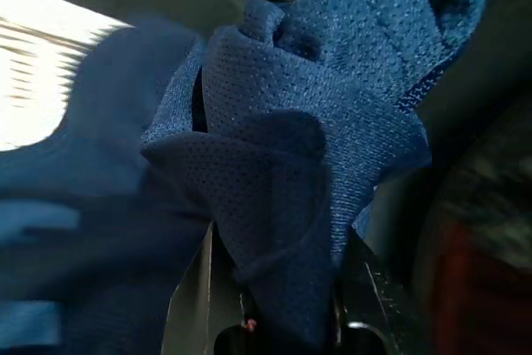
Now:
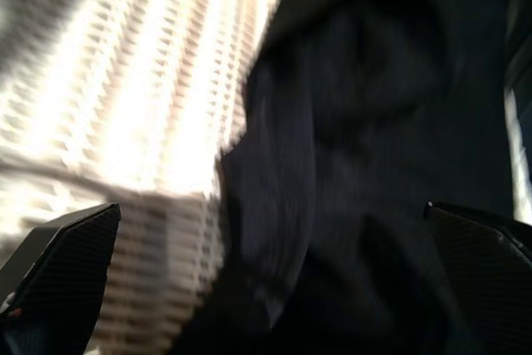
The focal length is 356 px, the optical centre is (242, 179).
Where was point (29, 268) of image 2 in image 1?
on the gripper
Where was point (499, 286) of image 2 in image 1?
on the gripper
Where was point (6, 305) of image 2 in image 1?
on the gripper
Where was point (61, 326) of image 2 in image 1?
on the gripper
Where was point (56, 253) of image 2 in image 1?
on the gripper
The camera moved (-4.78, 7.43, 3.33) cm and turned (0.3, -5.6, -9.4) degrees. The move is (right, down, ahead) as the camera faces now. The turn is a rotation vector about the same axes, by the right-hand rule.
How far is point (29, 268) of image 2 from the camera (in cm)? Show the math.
In image 1: it moves with the camera, so can't triangulate
Depth by eye ≈ 6.5 cm
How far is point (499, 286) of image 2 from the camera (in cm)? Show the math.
In image 1: it moves with the camera, so can't triangulate
Depth by eye ≈ 7.7 cm
